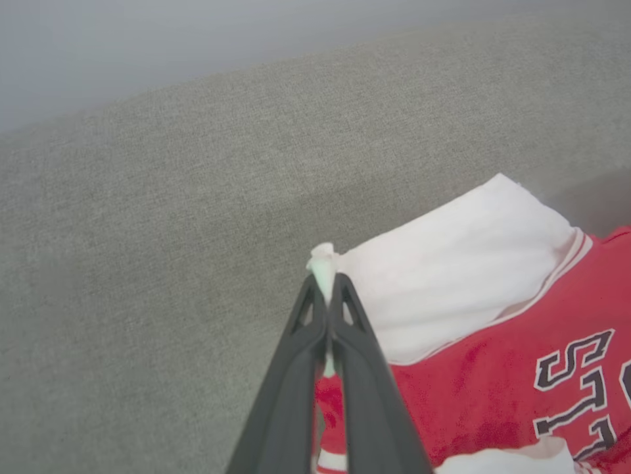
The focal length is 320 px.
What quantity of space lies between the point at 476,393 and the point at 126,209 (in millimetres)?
258

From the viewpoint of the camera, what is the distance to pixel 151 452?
0.20 metres

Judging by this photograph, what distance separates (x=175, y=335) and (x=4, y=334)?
10.8 cm

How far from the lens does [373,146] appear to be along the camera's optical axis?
0.839ft

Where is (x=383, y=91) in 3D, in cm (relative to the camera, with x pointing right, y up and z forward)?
(5.8, 12.6, 27.4)

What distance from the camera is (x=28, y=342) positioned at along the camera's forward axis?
207 millimetres

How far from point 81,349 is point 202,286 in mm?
82

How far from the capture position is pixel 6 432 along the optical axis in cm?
19.4

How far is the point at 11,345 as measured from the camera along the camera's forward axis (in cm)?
20.6

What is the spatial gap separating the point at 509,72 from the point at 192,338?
13.96 inches

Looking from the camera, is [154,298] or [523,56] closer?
[154,298]

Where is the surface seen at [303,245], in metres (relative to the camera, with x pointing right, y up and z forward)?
(-0.009, -0.006, 0.230)

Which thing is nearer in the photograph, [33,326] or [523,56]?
[33,326]

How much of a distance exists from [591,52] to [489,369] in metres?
0.36

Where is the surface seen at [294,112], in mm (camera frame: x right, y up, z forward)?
(-17, 101, 261)

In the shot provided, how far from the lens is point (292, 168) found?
24.7cm

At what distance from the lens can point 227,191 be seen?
0.785 ft

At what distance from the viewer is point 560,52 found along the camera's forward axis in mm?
310

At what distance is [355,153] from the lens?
25.3 centimetres

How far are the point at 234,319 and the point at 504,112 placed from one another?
0.926 feet

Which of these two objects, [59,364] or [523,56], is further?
[523,56]
